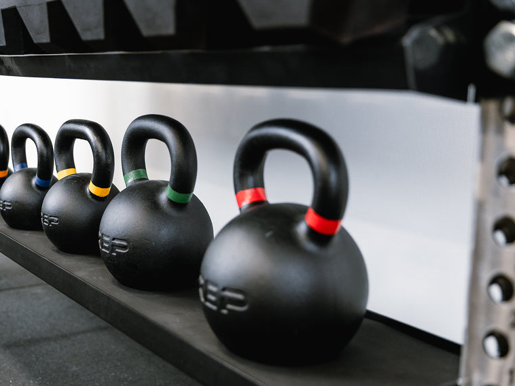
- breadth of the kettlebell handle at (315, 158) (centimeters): 13.6
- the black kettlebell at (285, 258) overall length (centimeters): 27.7
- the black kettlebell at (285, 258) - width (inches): 7.2
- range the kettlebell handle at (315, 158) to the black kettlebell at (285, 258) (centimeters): 11.8
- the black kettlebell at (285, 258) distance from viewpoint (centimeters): 106.8
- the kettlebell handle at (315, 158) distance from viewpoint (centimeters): 105.2
